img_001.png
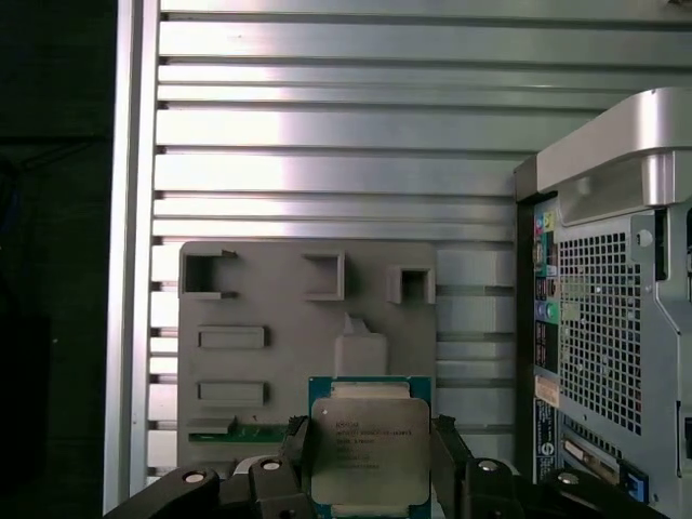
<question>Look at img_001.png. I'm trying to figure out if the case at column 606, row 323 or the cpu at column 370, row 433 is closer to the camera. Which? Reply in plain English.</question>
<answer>The cpu is closest.</answer>
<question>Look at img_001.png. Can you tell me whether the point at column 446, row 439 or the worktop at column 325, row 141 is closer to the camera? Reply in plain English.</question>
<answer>Closer: the point at column 446, row 439</answer>
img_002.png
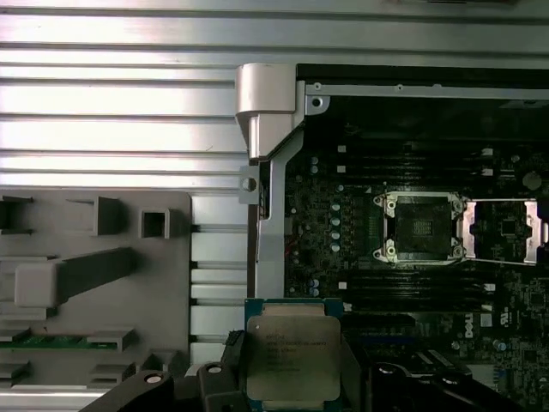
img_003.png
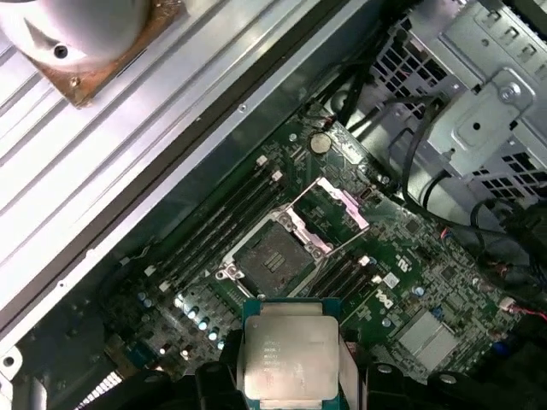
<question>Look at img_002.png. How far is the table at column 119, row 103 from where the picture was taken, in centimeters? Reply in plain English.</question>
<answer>Roughly 37.3 cm.</answer>
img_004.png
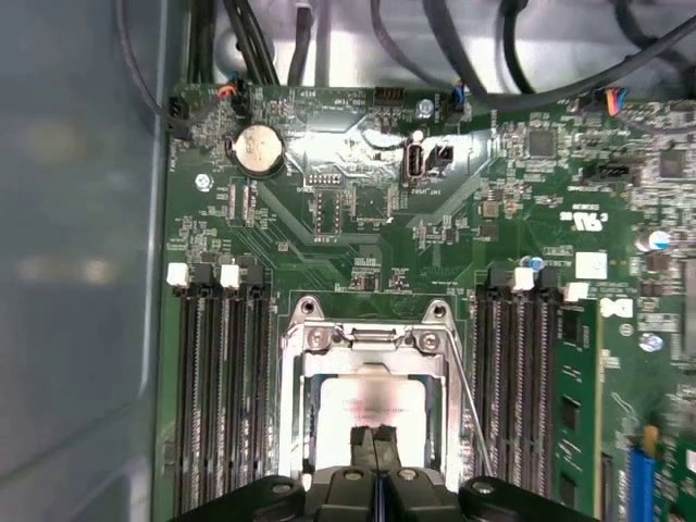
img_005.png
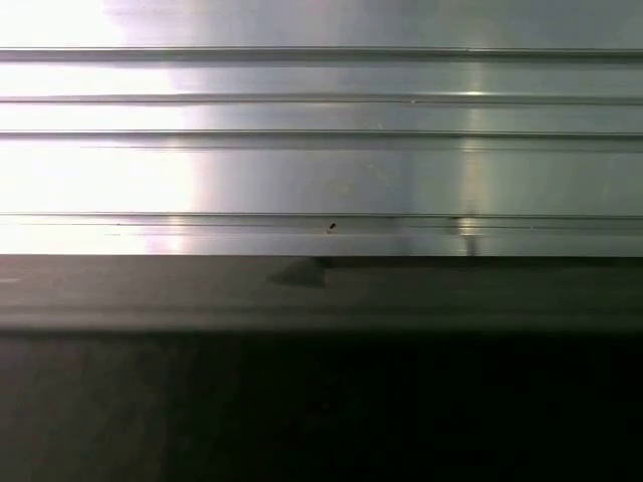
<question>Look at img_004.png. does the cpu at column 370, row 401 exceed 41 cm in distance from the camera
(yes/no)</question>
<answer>no</answer>
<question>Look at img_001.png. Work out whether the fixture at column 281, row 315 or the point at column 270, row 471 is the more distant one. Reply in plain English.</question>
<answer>Farther: the fixture at column 281, row 315</answer>
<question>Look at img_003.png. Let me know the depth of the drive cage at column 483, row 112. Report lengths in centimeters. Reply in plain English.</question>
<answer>The camera is 25.6 cm from the drive cage at column 483, row 112.</answer>
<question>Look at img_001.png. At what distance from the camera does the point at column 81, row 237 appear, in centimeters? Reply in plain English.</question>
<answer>120.6 cm, roughly.</answer>
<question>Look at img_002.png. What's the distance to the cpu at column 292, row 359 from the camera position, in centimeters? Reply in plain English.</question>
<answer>Depth: 15.3 cm.</answer>
